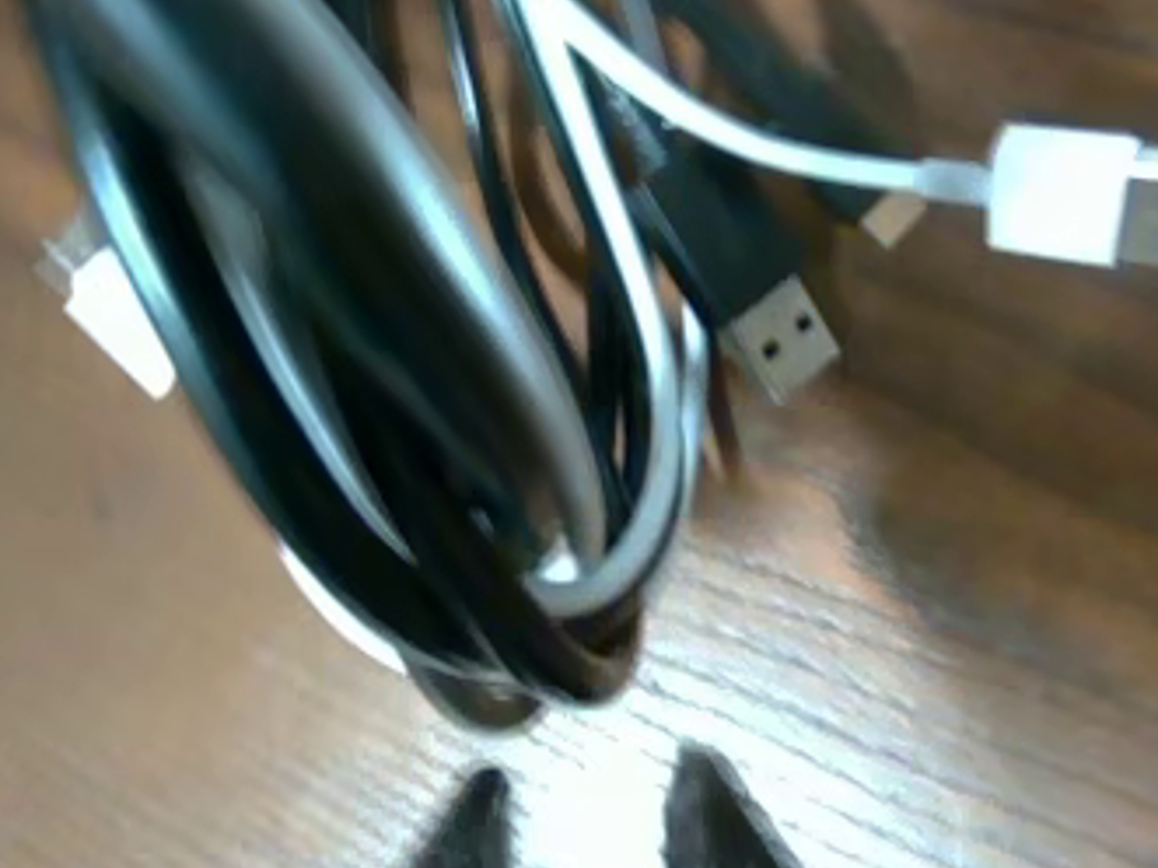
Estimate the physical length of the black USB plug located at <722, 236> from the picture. 3.4 cm.
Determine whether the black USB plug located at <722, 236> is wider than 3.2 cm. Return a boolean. False
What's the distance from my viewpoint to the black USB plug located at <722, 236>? 13.6 cm.
